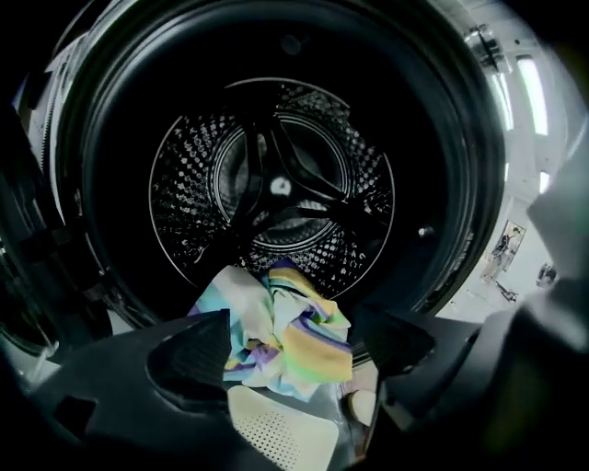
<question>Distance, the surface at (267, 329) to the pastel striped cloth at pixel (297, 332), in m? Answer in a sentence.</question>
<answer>I'd say 0.04 metres.</answer>
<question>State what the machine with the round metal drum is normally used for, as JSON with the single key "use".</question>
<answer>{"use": "washing laundry"}</answer>
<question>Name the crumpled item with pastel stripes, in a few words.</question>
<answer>a piece of cloth</answer>
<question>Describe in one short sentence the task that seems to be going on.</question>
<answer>A gripper is moving a colourful cloth into or out of a washing machine.</answer>
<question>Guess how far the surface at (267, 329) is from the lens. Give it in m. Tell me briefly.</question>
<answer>Somewhere near 0.16 metres.</answer>
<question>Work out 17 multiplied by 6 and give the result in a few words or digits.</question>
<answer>102</answer>
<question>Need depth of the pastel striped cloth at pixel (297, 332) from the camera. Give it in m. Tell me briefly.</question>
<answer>Estimated at 0.15 metres.</answer>
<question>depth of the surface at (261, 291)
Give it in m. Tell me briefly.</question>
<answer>Around 0.18 metres.</answer>
